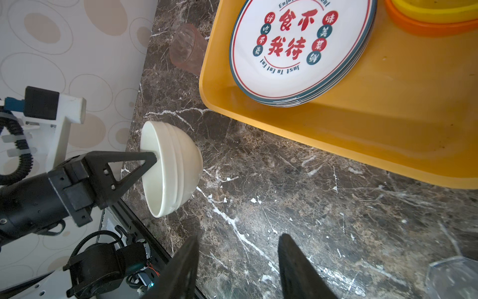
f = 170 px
> Starting from the centre of the picture, which direction leads toward the yellow bowl located at (437, 11), right or left?
Right
> To move the orange bowl located at (419, 28) toward the frame edge it is already nearest, should the wrist yaw right or left?
Left
> Where would the yellow bowl located at (437, 11) land, bottom or top, once the image is given a quarter-turn clockwise?
Bottom
